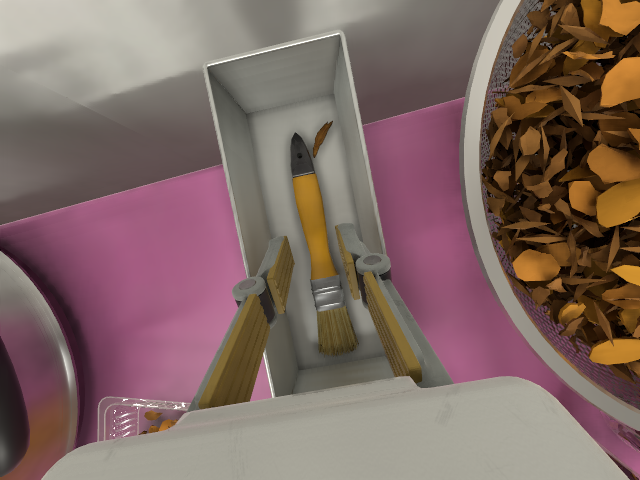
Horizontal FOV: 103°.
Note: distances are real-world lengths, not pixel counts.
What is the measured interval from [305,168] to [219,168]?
8.5cm

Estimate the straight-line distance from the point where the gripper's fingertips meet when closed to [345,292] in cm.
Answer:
8.1

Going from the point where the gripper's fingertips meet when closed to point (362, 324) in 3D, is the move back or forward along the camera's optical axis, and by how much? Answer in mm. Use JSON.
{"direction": "forward", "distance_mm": 66}

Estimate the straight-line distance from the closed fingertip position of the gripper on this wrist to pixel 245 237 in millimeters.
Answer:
52

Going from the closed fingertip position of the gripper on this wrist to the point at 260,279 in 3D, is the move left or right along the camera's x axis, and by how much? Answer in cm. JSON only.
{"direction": "left", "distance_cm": 2.7}

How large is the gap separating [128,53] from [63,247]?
0.689 ft

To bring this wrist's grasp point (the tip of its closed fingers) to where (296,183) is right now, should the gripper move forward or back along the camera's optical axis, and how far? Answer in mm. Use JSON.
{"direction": "forward", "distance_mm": 52}

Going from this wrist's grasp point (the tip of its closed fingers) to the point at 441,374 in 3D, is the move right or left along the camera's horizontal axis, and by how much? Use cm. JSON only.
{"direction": "right", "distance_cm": 3.9}

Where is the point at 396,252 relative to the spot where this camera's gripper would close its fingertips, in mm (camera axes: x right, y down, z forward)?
(75, 1, 65)

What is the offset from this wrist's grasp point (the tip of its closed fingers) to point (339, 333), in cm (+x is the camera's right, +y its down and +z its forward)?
(2.1, 7.3, 5.6)

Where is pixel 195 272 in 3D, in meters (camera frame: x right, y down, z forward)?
(-0.121, 0.032, 0.247)

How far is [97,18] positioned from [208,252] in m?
0.226

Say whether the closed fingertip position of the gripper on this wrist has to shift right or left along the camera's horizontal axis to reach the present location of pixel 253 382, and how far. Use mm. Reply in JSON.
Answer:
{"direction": "left", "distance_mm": 23}

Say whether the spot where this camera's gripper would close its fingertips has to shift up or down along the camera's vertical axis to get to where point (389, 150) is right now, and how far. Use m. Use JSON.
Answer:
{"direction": "up", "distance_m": 0.093}

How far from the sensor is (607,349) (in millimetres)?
143

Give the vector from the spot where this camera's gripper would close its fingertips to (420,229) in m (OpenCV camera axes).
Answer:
(0.097, -0.021, 0.063)

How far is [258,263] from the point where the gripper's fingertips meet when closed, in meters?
0.051

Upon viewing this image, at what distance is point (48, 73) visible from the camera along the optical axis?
0.871 ft

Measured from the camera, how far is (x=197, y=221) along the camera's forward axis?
245 mm

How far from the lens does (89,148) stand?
1.391 ft
